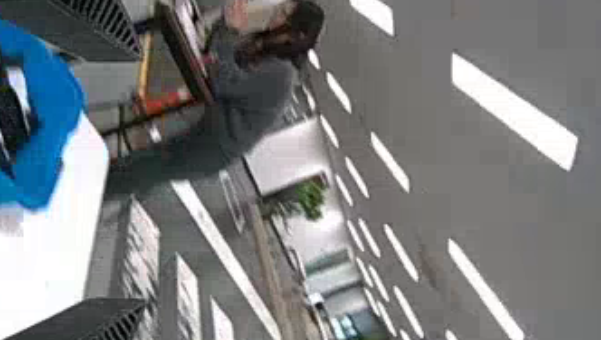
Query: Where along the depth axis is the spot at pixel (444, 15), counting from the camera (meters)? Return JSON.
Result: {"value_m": 3.11}
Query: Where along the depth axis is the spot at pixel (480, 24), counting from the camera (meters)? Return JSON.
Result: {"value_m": 2.74}
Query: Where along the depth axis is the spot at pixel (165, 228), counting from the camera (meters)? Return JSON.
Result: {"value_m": 3.32}
